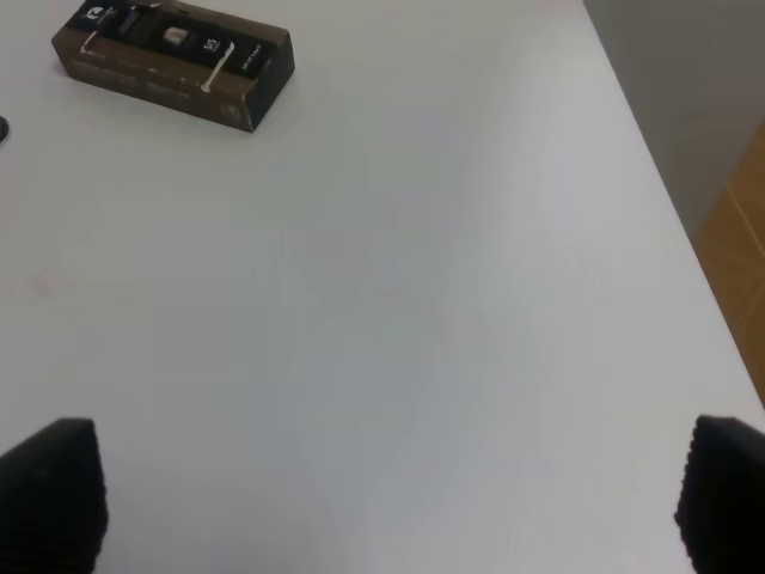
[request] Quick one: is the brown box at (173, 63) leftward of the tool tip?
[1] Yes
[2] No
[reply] 1
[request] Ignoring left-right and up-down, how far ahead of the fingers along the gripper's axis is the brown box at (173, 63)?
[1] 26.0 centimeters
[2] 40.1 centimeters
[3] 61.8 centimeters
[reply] 2
